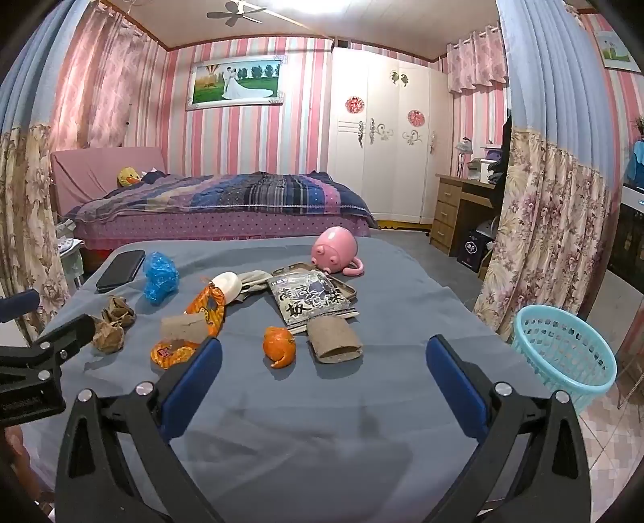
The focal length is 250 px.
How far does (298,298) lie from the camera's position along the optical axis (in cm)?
33.4

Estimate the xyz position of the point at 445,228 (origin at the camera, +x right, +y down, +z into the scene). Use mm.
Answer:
(1182, -344, 2157)

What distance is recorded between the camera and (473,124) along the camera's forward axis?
6.975 feet

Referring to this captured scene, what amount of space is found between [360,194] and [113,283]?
2630mm

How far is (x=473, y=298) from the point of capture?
1.407 m

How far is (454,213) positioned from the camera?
2.007 metres

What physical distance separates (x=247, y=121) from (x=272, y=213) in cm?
224.8

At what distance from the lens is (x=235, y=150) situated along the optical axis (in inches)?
112.19

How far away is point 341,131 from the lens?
2.389m

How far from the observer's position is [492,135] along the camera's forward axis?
1.882m

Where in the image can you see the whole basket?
(564,354)

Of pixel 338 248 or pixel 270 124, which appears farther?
pixel 270 124

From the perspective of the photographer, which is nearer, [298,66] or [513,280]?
[513,280]

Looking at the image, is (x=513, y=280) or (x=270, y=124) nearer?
(x=513, y=280)

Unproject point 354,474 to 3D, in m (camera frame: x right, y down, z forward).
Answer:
(0.025, 0.161, 0.138)

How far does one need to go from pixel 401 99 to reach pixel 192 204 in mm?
2517

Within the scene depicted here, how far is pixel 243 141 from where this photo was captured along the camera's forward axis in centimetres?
282.0

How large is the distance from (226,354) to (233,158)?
3205 mm
